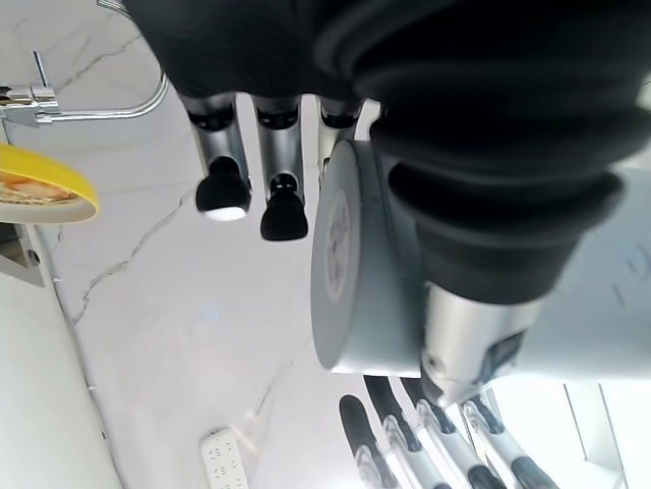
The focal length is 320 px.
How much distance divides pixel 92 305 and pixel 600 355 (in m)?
0.748

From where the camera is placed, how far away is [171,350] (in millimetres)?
667

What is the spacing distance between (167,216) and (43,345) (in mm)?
351

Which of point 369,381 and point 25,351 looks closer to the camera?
point 369,381

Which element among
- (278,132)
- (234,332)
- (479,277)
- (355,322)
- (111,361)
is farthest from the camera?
(234,332)

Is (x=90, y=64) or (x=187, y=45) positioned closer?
(x=187, y=45)

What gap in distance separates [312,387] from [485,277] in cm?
81.8

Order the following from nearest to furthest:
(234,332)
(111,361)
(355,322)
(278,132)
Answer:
(355,322)
(278,132)
(111,361)
(234,332)

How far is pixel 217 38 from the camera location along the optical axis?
0.211ft

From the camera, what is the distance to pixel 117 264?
25.34 inches

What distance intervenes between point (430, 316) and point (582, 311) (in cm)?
5.0

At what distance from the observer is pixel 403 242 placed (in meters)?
0.082

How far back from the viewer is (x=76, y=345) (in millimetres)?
590

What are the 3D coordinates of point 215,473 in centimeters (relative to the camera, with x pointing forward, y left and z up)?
(65.3, 23.4, -43.3)

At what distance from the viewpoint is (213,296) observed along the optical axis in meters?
0.725

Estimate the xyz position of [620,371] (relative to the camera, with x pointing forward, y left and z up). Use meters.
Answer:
(0.097, -0.091, -0.034)

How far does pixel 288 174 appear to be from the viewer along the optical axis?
5.42 inches

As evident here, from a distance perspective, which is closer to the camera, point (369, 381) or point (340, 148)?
point (340, 148)

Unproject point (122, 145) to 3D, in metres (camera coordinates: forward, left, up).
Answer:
(0.679, 0.440, 0.249)

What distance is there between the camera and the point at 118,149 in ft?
2.210

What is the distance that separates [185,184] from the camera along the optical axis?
0.730m

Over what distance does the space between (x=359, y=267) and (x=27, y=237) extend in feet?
2.075

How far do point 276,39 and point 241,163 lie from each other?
0.236ft
